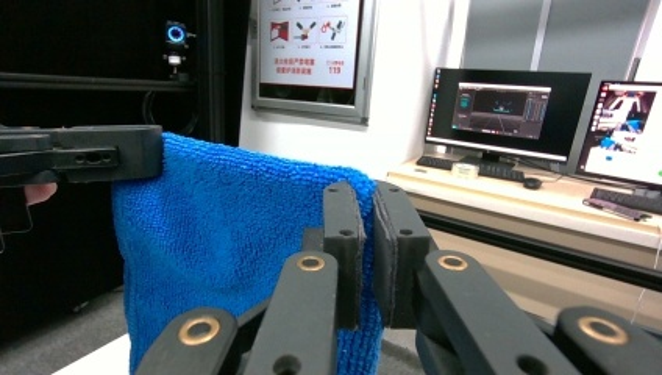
(1) How long would a straight line from the blue towel at pixel (227,235) to pixel (481,88) be? I need it in centimeters.
Solution: 162.2
(2) From where this photo was taken, how far away is pixel (289,233)? I need it in centimeters.
Solution: 12.8
(3) Distance of the blue towel at pixel (227,235) from the lens? I need it in centimeters.
Solution: 15.3
(4) How far into the scene is pixel (67,202), counting from the camera? I need it in centimeters.
Solution: 133.6
